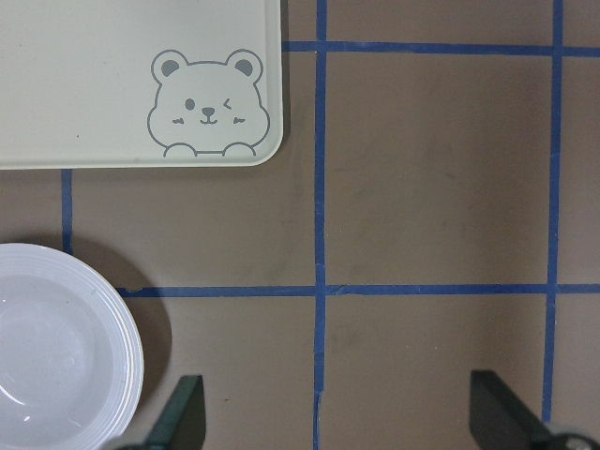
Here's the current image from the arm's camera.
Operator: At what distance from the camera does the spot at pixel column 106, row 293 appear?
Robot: 39.0cm
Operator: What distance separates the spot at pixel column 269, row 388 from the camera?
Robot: 43.4cm
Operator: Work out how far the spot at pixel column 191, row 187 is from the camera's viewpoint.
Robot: 42.0cm
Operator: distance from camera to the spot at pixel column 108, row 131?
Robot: 41.2cm
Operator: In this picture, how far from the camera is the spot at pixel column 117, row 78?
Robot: 41.0cm
